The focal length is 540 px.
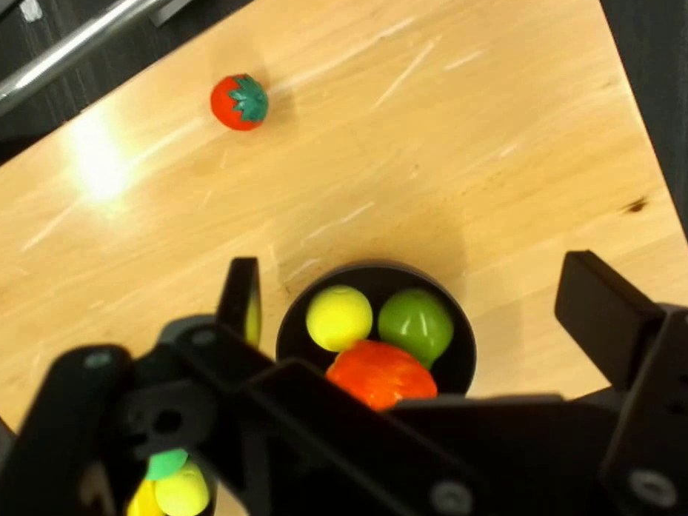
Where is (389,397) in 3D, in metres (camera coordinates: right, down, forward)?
(0.035, 0.108, 0.421)

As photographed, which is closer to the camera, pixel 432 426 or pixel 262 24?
pixel 432 426

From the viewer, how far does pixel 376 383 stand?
1.389 feet

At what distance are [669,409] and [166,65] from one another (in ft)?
1.546

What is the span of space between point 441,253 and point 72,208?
1.145 feet

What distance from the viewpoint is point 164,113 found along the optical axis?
0.477 metres

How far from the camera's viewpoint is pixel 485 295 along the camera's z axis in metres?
0.492

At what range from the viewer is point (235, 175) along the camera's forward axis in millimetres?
485

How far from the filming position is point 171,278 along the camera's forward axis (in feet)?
1.716

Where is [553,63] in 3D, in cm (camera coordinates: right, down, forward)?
(16.4, -15.3, 42.9)

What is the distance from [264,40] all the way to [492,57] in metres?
0.186

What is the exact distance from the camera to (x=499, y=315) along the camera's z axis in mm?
496

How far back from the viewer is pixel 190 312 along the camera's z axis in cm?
54.0

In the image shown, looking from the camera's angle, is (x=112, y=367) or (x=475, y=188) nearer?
(x=112, y=367)

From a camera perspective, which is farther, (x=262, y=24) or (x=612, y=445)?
(x=262, y=24)

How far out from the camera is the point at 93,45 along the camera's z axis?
476 mm

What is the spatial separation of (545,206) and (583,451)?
411mm
